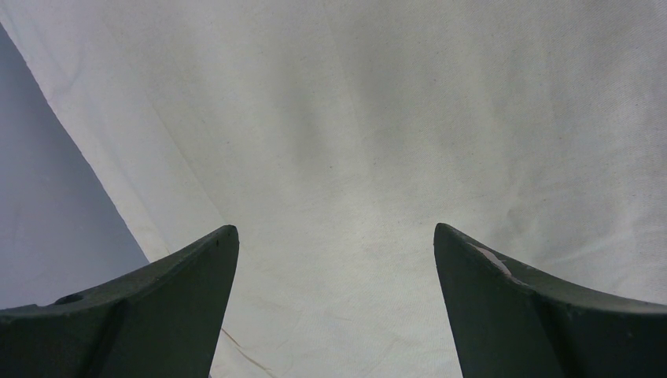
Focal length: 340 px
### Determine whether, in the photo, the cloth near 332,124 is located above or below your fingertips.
above

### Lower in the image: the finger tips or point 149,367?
point 149,367

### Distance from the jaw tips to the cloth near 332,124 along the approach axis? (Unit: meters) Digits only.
0.074

